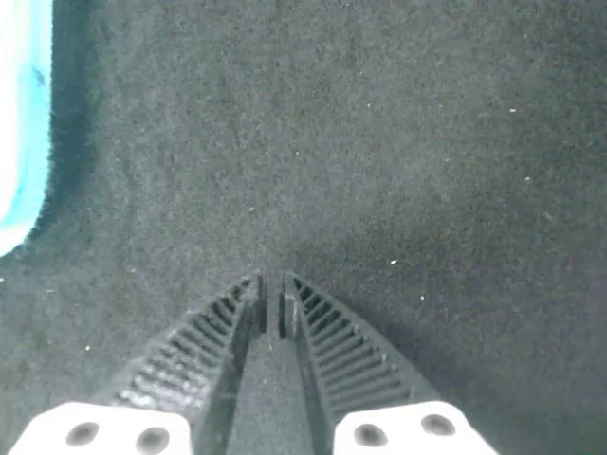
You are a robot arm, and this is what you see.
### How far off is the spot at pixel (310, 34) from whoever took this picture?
146 millimetres

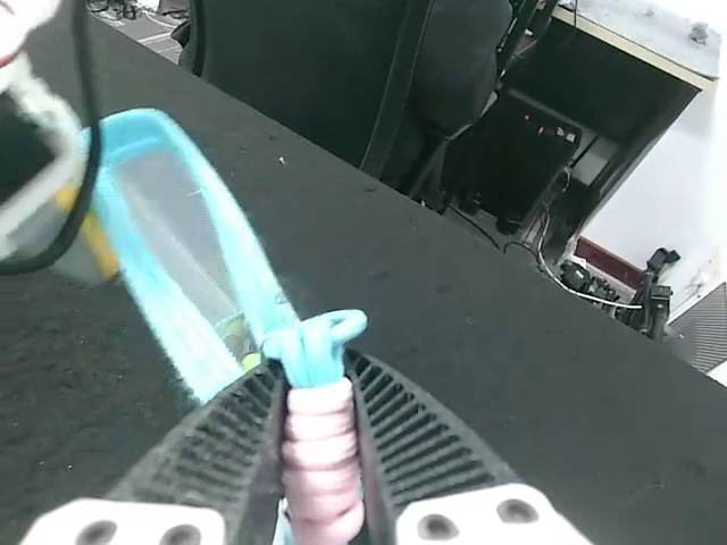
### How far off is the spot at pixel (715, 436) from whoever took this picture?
399 millimetres

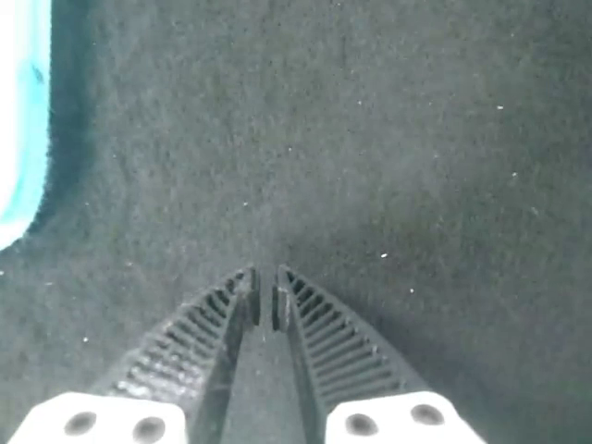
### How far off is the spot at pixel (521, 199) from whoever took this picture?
135 millimetres

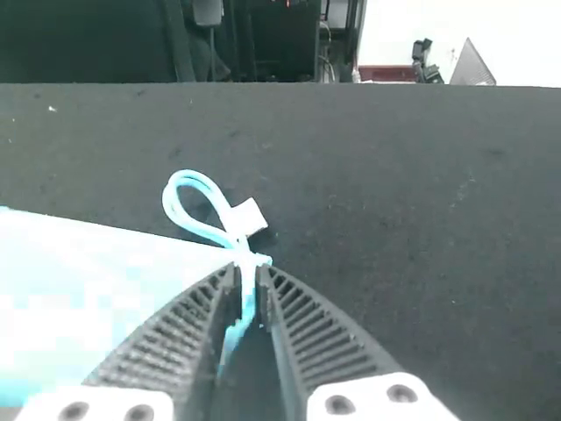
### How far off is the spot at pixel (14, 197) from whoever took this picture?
322 millimetres

